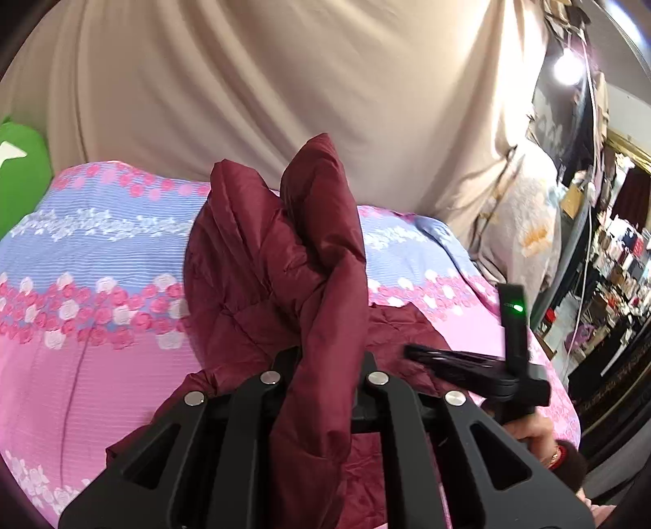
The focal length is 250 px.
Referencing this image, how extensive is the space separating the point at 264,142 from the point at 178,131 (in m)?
0.19

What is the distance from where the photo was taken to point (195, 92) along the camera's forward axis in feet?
1.12

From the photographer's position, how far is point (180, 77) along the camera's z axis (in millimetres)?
307

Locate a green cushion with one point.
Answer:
(20, 170)

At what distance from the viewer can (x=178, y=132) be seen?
0.40m

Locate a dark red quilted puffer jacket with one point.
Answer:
[260,268]

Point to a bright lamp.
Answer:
[567, 66]

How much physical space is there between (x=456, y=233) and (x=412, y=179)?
9.07 inches

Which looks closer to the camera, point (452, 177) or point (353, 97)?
point (353, 97)

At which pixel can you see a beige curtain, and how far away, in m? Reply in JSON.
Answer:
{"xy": [244, 81], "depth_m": 0.354}

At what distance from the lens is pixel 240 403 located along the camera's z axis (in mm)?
64

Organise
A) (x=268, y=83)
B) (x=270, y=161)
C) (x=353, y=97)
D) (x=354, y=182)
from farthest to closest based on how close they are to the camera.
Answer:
(x=354, y=182), (x=270, y=161), (x=353, y=97), (x=268, y=83)

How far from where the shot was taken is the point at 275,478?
2.06 inches

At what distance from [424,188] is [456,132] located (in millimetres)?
216

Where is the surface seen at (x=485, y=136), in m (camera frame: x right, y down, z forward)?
(0.510, -0.418, 0.594)

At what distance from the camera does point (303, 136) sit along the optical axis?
48.9 cm

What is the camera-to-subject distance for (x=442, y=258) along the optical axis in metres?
0.66

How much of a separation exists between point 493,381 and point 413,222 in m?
0.69

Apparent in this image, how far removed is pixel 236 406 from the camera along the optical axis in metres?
0.06

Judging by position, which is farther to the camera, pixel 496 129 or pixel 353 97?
pixel 496 129

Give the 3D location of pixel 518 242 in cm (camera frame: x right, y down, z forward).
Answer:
(61.6, -7.9, 61.8)
